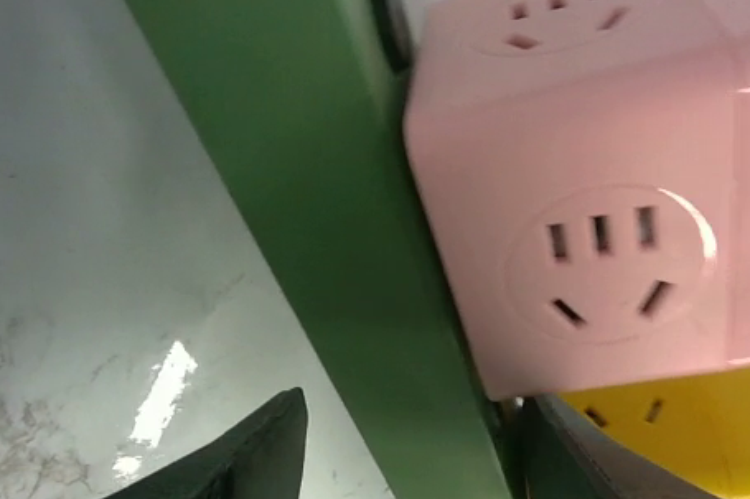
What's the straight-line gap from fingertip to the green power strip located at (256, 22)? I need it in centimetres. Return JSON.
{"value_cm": 9.3}

